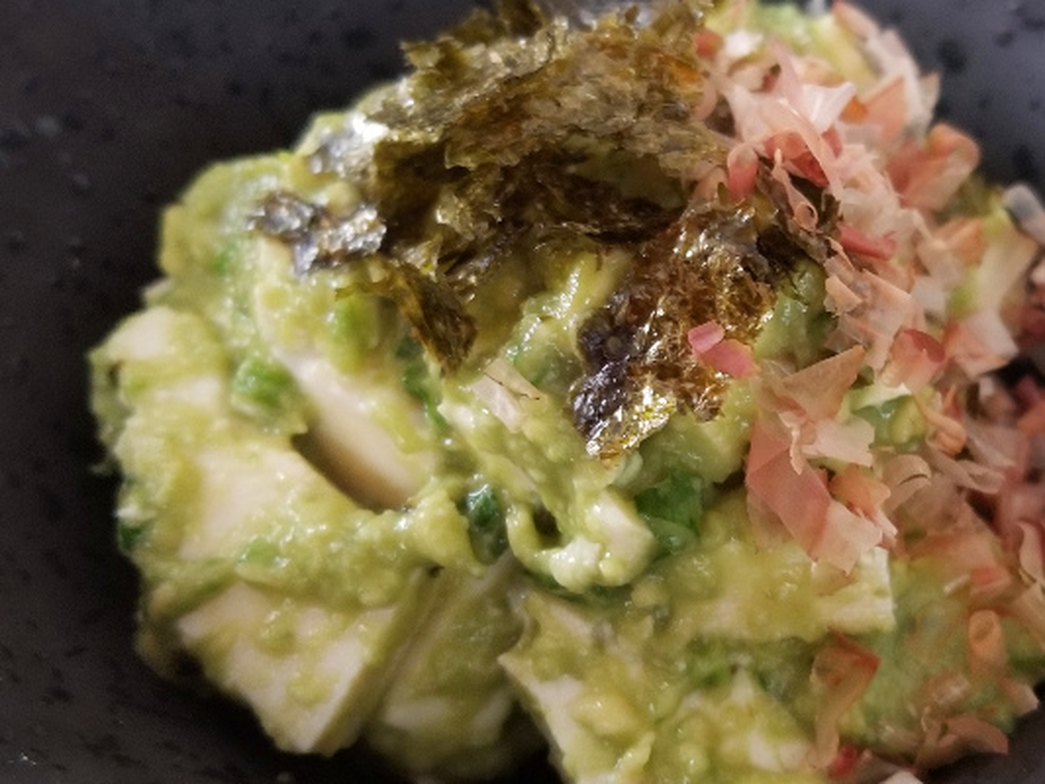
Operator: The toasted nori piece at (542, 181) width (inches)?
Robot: About 1.8 in
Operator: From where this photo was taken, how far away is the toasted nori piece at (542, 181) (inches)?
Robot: About 8.9 in
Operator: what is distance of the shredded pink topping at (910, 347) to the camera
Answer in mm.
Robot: About 230 mm
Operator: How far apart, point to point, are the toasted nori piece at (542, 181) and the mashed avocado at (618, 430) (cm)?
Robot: About 3.0 cm
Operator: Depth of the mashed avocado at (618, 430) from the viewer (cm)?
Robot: About 21.2 cm
